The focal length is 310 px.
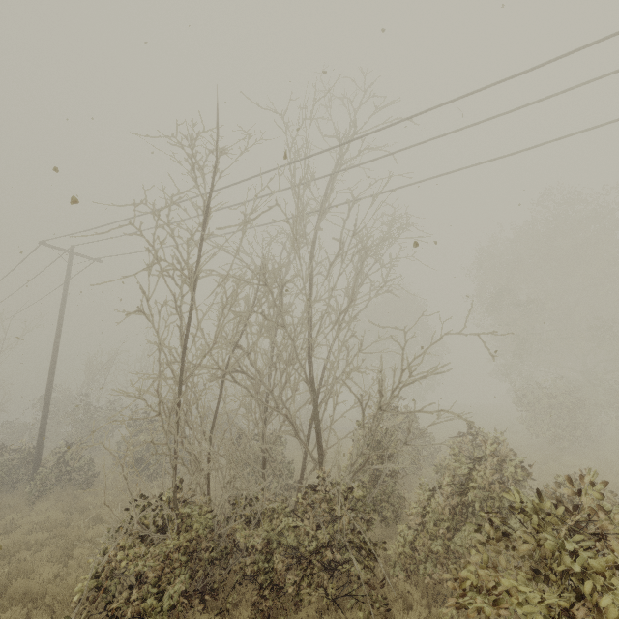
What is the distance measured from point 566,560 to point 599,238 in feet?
91.5

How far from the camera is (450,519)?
652 centimetres

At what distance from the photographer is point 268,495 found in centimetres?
727

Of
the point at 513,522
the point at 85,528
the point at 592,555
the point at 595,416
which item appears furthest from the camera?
the point at 595,416

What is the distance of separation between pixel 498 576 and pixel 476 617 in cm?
316

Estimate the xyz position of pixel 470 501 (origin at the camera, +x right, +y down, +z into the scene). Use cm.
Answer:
(337, 401, 647)

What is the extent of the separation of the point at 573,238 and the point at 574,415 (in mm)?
12175

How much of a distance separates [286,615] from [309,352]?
17.7ft

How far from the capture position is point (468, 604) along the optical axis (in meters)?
3.43

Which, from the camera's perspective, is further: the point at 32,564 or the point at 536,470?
the point at 536,470

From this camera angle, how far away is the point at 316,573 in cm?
577

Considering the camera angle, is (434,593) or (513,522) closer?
(513,522)

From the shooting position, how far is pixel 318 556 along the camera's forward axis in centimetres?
646

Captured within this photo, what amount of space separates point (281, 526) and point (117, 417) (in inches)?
832

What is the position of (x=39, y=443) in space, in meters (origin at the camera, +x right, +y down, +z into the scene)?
(-12.48, 6.18, 14.29)

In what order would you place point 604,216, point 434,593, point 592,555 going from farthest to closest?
point 604,216 > point 434,593 > point 592,555

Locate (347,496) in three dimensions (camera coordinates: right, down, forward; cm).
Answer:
(79, 388, 641)

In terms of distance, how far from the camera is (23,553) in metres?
8.87

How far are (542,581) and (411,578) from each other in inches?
168

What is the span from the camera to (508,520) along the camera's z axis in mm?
6520

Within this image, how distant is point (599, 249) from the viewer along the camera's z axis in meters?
20.8
